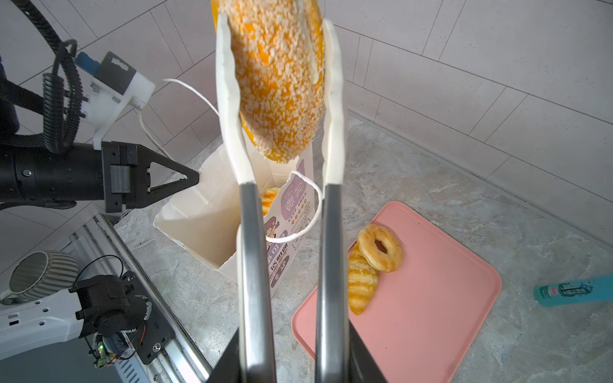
Which one is deeper in the image, pixel column 167, row 264 or the orange sesame-crusted bun at column 278, row 83?
Answer:
Pixel column 167, row 264.
Check the photo: how much farther is pixel column 438, row 80 than pixel column 260, row 223?
Answer:
Around 415 mm.
I'm checking: pixel column 155, row 45 further than 400 mm from the camera? Write 1 for yes and 0 for no.
Answer:
1
